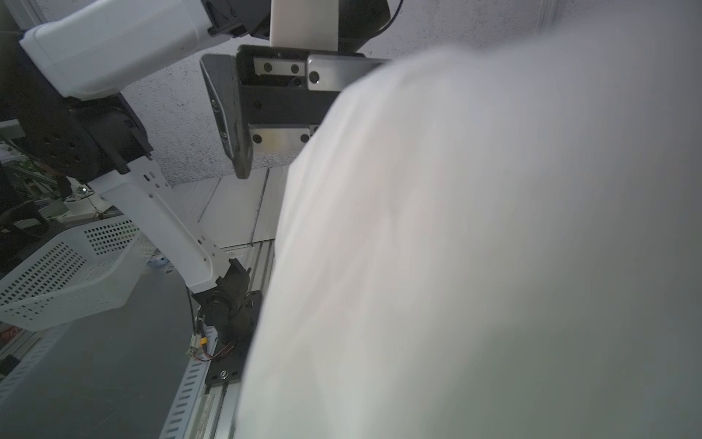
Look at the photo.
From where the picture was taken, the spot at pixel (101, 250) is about thirty inches away.
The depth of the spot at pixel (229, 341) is eighteen inches.
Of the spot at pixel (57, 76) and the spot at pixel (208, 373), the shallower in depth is the spot at pixel (57, 76).
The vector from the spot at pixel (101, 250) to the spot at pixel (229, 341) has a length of twenty-five inches.
